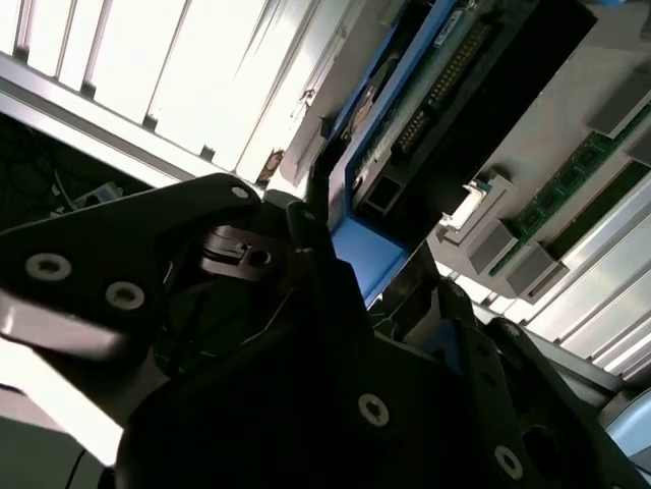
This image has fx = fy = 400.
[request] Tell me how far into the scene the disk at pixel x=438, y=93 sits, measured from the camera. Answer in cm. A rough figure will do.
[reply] 10
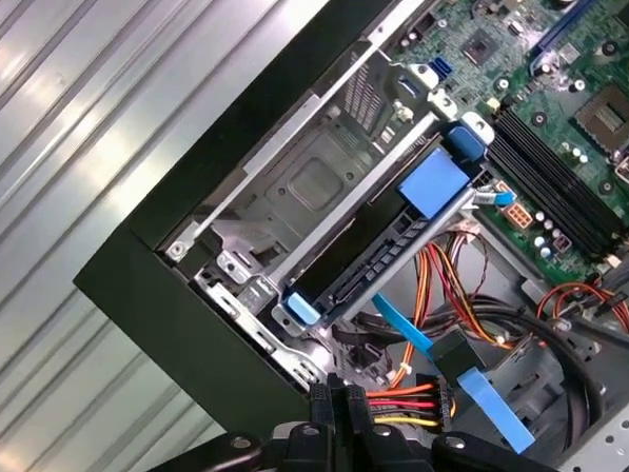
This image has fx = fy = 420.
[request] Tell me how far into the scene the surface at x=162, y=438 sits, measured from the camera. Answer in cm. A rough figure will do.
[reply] 36
